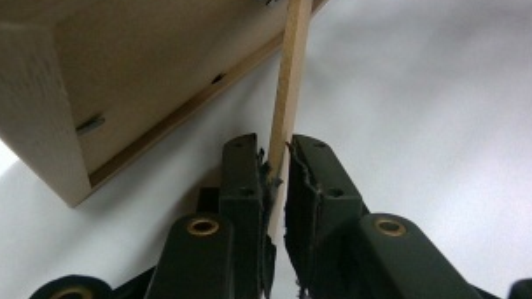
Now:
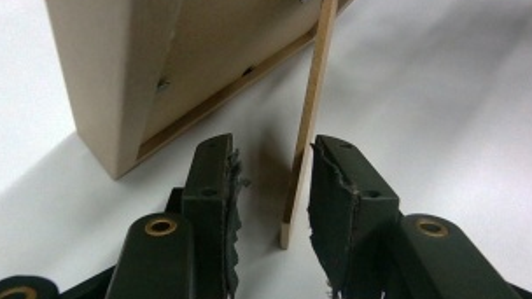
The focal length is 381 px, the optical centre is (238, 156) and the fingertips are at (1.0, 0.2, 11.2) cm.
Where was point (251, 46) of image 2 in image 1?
[213, 57]
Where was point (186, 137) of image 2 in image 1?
[150, 155]
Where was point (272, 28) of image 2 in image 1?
[236, 36]
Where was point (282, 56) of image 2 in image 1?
[257, 58]
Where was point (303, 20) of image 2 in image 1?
[274, 21]
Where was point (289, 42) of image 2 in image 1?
[262, 44]
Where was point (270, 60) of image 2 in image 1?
[243, 64]
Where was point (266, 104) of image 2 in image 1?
[246, 107]
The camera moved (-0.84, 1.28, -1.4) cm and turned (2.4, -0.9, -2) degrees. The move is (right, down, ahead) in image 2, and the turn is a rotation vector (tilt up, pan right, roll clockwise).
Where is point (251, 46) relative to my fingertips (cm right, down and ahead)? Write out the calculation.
In image 1: (213, 57)
Lens distortion: small
Without the rotation = (213, 57) rotated by (-2.4, 0.9, 2) degrees = (222, 73)
Disparity in x = 222 − 251 = -29 px
Pixels from centre = 222 − 238 = -16 px
Depth = (focal length × move right − pixels from centre × move ahead) ÷ disparity = (381 × (-0.84) − (-16) × (-1.4)) ÷ (-29) = (-320.04 − 22.4) ÷ (-29) = -342.44 ÷ (-29) = 11.8 cm
Right of the camera = (x − centre x) × depth ÷ focal length = (251 − 238) × 11.8 ÷ 381 = 0.4 cm
Down from the camera = (y − centre y) × depth ÷ focal length = (46 − 156) × 11.8 ÷ 381 = -3.4 cm
Offset = (right, down, depth) − fingertips = (0.4, -3.4, 11.8) − (1.0, 0.2, 11.2) = (-0.6, -3.6, 0.6) cm
Between the fingers? no
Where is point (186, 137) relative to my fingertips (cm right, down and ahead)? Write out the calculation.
In image 1: (150, 155)
Lens distortion: small
Without the rotation = (150, 155) rotated by (-2.4, 0.9, 2) degrees = (156, 168)
Disparity in y = 168 − 137 = 31 px
Pixels from centre = 168 − 156 = 12 px
Depth = (focal length × move down − pixels from centre × move ahead) ÷ disparity = (381 × 1.28 − 12 × (-1.4)) ÷ 31 = (487.68 − (-16.8)) ÷ 31 = 504.48 ÷ 31 = 16.3 cm
Right of the camera = (x − centre x) × depth ÷ focal length = (186 − 238) × 16.3 ÷ 381 = -2.2 cm
Down from the camera = (y − centre y) × depth ÷ focal length = (137 − 156) × 16.3 ÷ 381 = -0.8 cm
Offset = (right, down, depth) − fingertips = (-2.2, -0.8, 16.3) − (1.0, 0.2, 11.2) = (-3.2, -1.0, 5.1) cm
Between the fingers? no
